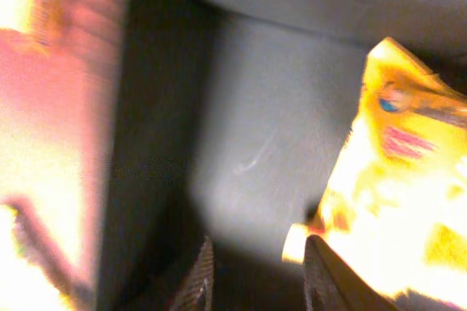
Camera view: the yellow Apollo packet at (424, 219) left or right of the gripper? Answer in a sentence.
Pretty sure it's right.
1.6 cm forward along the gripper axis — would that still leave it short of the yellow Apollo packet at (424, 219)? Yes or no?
Yes
